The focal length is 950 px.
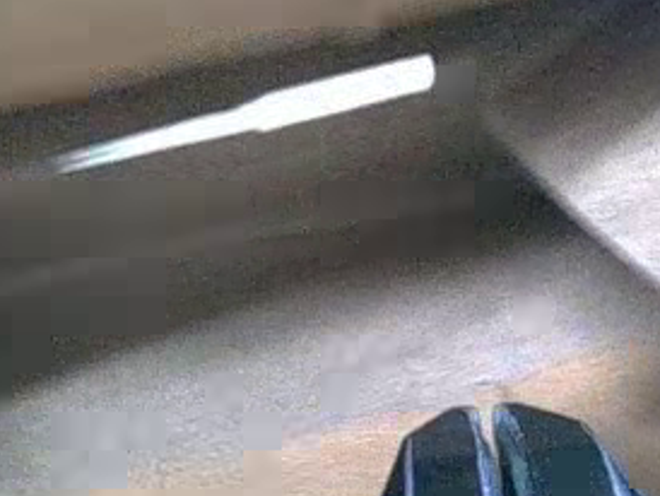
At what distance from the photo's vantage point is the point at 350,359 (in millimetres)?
145

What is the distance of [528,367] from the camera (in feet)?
0.426

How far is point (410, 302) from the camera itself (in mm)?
156

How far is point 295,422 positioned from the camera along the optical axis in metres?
0.133

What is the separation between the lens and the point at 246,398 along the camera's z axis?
14.3cm

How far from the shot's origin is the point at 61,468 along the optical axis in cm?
14.5

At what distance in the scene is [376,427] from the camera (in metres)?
0.128

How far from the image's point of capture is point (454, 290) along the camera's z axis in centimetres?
16.0
